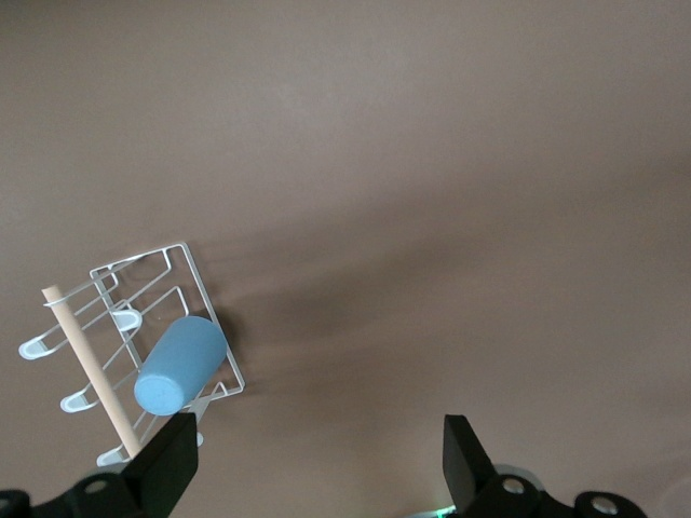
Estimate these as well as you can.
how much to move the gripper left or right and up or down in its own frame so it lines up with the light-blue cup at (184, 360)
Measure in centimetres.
17.4cm to the left and 7.2cm down
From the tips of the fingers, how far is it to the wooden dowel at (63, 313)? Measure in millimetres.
338mm
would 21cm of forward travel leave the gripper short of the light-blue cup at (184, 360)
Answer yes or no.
yes
